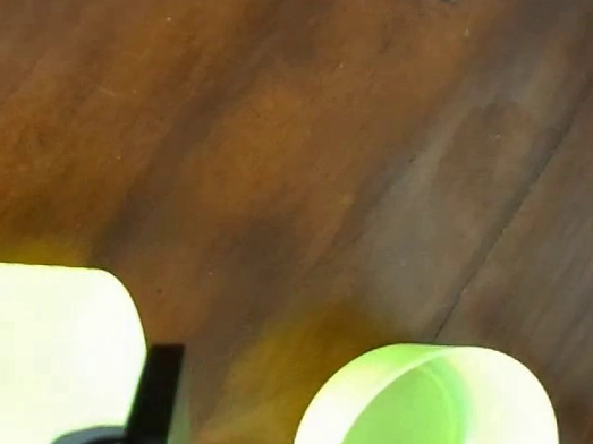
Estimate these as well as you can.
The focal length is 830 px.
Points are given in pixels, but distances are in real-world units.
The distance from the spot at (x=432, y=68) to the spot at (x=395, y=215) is 6 cm.
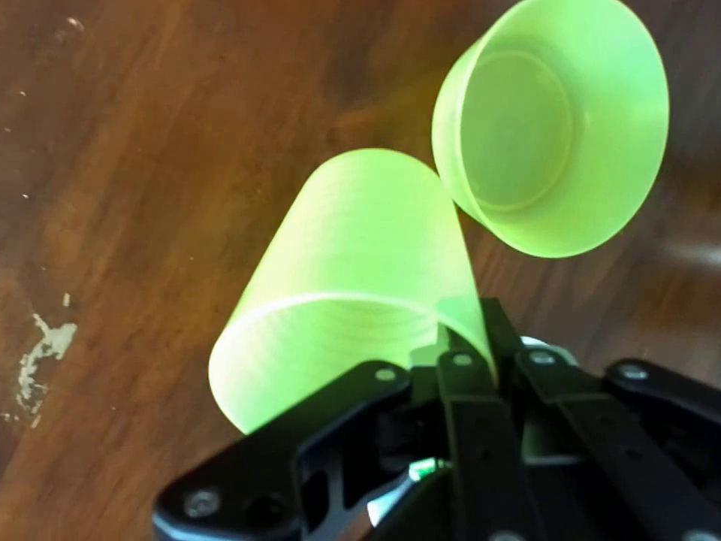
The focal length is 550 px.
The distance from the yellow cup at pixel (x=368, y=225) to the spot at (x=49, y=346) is 16 cm.
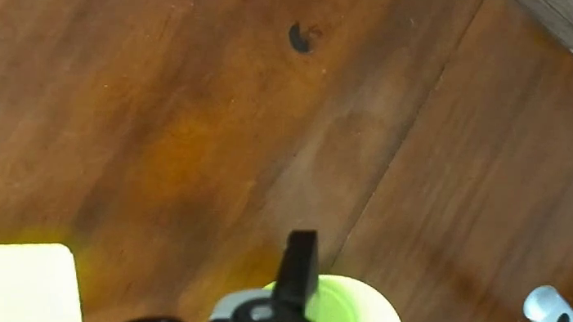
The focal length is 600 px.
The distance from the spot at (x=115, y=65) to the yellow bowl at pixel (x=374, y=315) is 22 cm.
